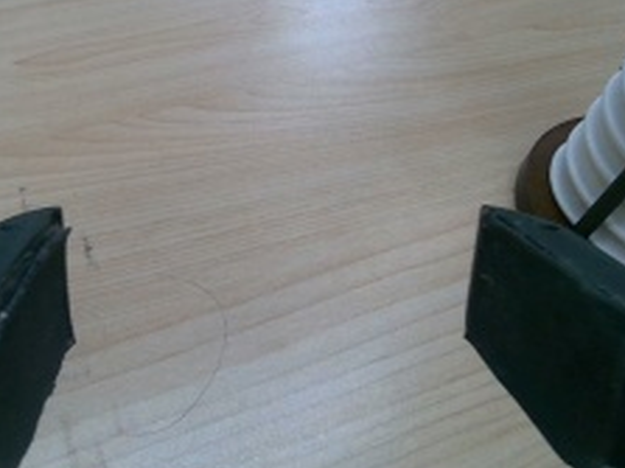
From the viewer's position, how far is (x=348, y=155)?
275 mm

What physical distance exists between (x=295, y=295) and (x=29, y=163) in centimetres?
12.5

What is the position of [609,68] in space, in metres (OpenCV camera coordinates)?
(0.151, -0.086, 0.342)

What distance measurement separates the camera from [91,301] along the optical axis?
0.213 m

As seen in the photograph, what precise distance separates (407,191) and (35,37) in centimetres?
19.9

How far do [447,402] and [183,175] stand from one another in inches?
5.23

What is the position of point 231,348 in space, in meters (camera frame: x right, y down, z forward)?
(-0.029, 0.040, 0.213)

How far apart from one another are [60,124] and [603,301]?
0.238 meters

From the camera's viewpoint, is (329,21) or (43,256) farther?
(329,21)

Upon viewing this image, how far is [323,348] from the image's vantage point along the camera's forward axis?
0.220m

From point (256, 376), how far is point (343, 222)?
0.076m

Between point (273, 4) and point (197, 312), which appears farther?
point (273, 4)

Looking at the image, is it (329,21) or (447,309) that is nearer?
(447,309)

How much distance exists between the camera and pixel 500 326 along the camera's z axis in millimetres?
102

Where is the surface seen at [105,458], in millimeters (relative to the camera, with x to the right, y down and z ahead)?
(-65, 70, 184)

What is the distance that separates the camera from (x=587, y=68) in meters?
0.339

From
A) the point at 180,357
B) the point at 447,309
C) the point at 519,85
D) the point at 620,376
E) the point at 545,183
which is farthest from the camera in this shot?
the point at 519,85

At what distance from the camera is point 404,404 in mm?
214

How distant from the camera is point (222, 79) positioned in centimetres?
29.1

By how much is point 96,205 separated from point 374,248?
0.113 m

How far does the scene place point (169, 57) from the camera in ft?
0.966

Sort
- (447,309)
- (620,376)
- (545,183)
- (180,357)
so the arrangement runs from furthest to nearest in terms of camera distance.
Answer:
(545,183) > (447,309) > (180,357) > (620,376)

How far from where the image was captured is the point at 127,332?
20.9 cm
